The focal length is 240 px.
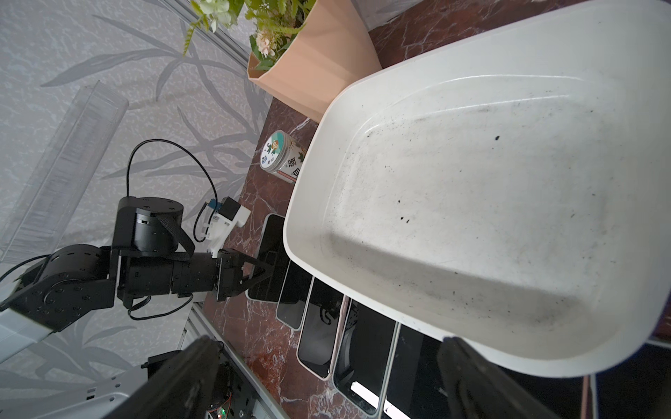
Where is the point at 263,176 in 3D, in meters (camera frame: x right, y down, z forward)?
(-0.181, -0.090, 0.659)

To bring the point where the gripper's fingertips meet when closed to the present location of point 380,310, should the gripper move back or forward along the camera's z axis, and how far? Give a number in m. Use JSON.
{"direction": "forward", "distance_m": 0.123}

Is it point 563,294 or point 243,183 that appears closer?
point 563,294

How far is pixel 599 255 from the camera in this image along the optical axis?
0.19 meters

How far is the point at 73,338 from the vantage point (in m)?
0.55

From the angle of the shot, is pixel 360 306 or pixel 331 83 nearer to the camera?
pixel 360 306

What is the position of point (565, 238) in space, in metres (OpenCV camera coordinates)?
(0.213, 0.023, 0.210)

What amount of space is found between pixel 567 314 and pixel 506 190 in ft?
0.38

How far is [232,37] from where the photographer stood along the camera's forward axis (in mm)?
706

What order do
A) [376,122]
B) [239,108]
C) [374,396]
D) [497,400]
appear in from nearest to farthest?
[497,400] < [374,396] < [376,122] < [239,108]

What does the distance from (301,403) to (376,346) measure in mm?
164

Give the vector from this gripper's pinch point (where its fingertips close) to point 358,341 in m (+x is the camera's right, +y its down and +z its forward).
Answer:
(0.040, 0.109, 0.214)

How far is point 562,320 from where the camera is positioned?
0.620ft

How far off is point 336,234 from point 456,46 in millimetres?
277

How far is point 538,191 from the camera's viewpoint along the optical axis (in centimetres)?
23.3

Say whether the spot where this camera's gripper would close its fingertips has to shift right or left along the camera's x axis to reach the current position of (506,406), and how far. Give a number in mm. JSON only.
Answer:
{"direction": "right", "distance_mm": 47}

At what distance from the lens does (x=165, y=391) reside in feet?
0.21

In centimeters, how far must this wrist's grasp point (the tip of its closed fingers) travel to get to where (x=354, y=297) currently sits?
15.2

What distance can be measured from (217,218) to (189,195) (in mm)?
400

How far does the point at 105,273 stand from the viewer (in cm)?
28.9

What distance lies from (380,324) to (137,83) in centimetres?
76.0

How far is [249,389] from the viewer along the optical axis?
0.43m

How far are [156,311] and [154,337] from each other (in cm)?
7.0

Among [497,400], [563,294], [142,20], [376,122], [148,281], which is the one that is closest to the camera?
[497,400]

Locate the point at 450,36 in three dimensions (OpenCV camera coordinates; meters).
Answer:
(0.192, -0.256, 0.368)

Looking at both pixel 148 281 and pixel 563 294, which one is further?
pixel 148 281

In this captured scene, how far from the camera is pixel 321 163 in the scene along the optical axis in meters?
0.40
